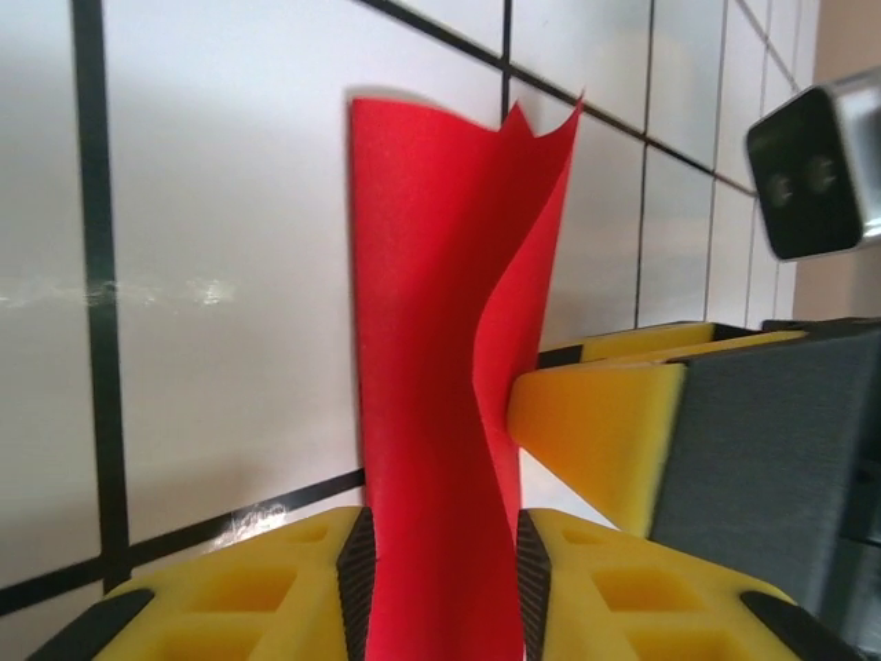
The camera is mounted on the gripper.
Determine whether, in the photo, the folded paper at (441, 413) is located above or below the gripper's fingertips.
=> Above.
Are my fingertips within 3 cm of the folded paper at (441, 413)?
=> No.
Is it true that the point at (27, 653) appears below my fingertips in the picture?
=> Yes.
